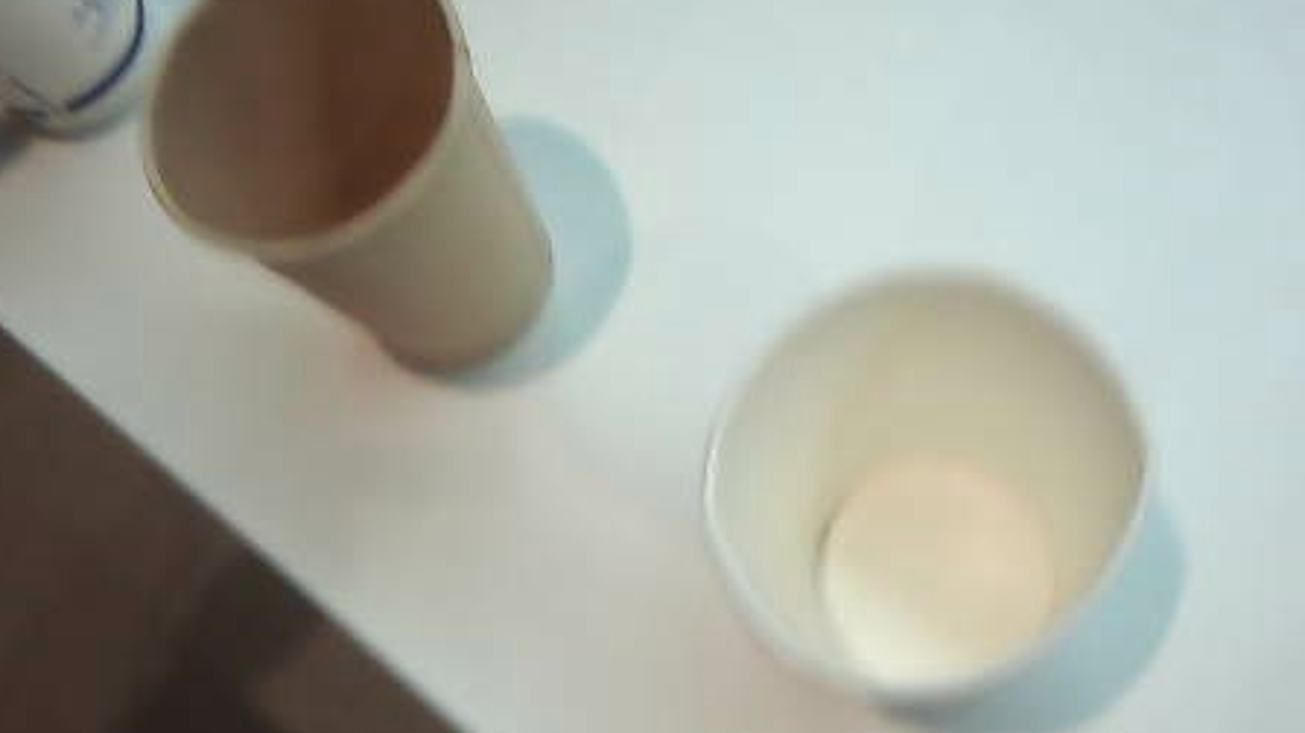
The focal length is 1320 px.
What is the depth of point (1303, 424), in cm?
29.0
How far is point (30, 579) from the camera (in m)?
1.277
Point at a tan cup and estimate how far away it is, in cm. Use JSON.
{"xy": [319, 135], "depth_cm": 33.5}
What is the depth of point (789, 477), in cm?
28.7
